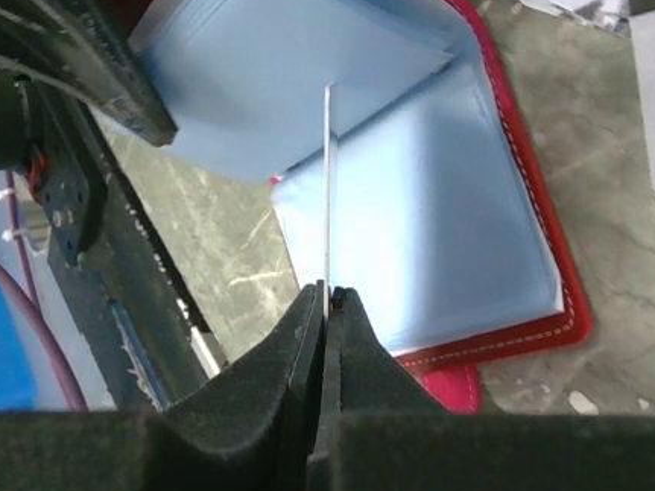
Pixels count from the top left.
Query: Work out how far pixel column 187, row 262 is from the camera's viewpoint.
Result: 30.6 cm
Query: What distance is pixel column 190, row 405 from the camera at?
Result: 8.4 cm
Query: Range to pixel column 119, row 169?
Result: 35.6 cm
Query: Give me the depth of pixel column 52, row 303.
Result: 46.6 cm
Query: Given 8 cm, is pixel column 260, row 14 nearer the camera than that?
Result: no
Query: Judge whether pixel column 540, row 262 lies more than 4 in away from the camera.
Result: yes
